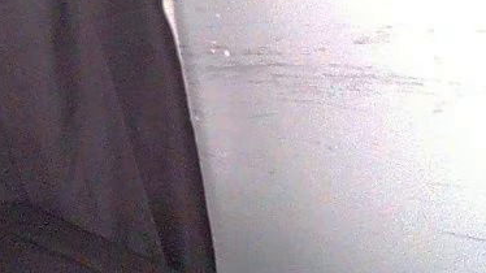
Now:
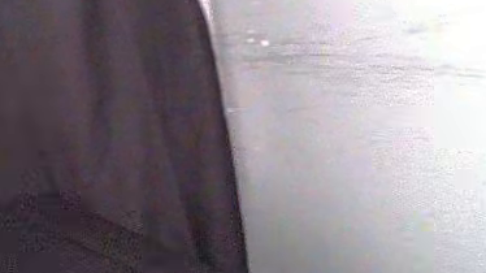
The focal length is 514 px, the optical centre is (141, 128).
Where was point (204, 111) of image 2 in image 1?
[171, 118]
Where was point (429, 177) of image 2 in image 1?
[381, 179]
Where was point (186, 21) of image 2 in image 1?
[153, 32]
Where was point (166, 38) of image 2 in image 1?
[134, 48]
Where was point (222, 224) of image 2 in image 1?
[190, 228]
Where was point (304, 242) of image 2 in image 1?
[268, 244]
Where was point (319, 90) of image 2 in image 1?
[279, 98]
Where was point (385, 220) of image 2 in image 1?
[342, 221]
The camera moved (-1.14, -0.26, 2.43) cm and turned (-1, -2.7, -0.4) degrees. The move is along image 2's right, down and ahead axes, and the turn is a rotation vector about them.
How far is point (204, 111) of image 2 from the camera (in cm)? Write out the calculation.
Match in image 1: (171, 118)
Lens distortion: small
Corrected for the turn = (171, 118) rotated by (1, 2.7, 0.4) degrees = (196, 109)
Shift in x = 196 - 204 = -8 px, too small to triangulate
Depth ~ 83.6 cm
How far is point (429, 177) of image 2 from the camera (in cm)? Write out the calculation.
Match in image 1: (381, 179)
Lens distortion: small
Corrected for the turn = (381, 179) rotated by (1, 2.7, 0.4) degrees = (410, 173)
Shift in x = 410 - 429 = -19 px
Pixels from centre = 410 - 141 = 269 px
Depth = (focal length * move right - pixels from centre * move ahead) / shift = (514 * (-1.14) - 269 * 2.43) / (-19) = (-585.96 - 653.67) / (-19) = -1239.63 / (-19) = 65.2 cm
